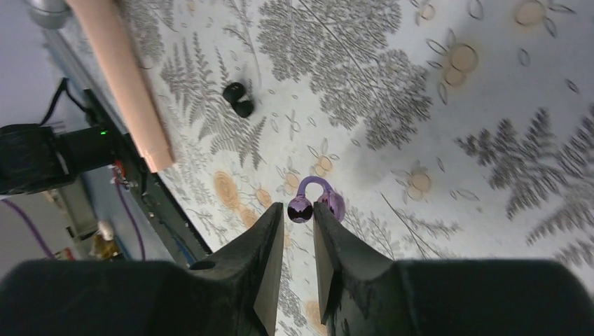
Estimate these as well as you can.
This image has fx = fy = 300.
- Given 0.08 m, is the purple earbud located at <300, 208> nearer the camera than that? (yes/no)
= no
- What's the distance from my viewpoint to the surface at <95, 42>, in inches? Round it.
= 12
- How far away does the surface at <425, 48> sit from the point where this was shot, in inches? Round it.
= 5
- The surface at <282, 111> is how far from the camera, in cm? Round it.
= 20
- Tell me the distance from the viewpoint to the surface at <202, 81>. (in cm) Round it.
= 26
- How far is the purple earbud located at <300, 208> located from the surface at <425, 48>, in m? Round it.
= 0.09
